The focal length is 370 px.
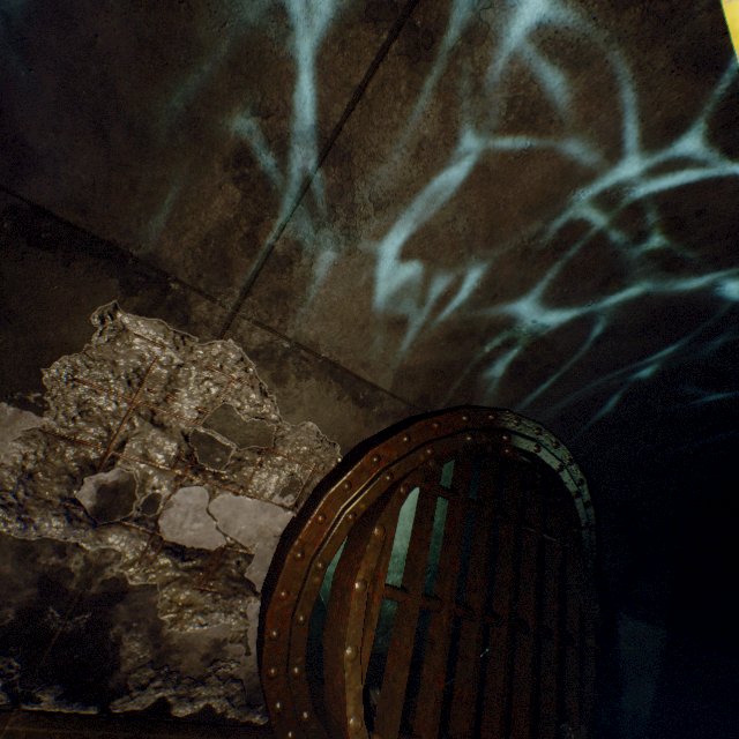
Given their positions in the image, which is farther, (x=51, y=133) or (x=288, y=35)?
(x=51, y=133)

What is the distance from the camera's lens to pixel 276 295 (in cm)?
221

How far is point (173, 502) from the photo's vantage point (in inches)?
88.8

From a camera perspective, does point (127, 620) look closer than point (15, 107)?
No

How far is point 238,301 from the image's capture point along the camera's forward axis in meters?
2.17

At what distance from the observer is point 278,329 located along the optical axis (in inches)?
90.0

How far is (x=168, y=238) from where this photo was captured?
1970mm

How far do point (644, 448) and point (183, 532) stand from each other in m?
3.90

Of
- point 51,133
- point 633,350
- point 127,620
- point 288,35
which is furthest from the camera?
point 633,350

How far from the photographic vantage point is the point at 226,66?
1628 millimetres

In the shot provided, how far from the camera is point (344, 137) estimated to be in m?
1.81

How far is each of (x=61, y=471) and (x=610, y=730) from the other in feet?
20.4

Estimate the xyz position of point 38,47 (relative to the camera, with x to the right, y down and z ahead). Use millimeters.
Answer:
(-1393, -1354, 1556)

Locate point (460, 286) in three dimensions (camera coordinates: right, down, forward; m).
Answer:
(0.57, -0.52, 2.34)

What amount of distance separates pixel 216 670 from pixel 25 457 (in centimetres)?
181

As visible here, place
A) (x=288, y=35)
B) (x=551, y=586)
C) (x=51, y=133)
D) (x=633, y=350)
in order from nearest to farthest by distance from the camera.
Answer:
(x=288, y=35), (x=51, y=133), (x=633, y=350), (x=551, y=586)

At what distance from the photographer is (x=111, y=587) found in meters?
2.18

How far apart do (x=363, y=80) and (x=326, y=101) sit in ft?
0.62

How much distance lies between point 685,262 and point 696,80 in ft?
3.28

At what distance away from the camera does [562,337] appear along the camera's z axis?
262cm

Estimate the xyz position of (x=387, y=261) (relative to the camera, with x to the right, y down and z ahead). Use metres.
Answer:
(0.11, -0.65, 2.21)

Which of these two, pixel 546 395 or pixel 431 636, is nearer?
pixel 431 636

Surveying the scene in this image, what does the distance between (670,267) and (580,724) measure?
3.38 metres
